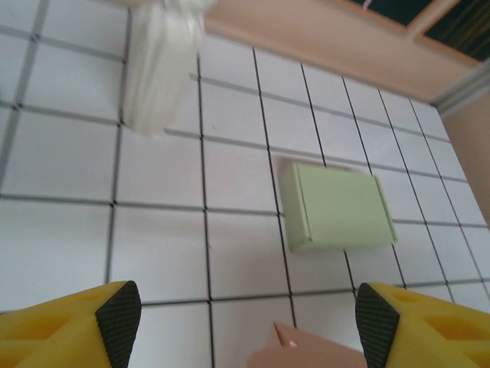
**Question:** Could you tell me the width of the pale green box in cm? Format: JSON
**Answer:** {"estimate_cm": 11.0}

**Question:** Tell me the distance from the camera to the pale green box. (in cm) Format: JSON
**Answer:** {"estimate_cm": 38.7}

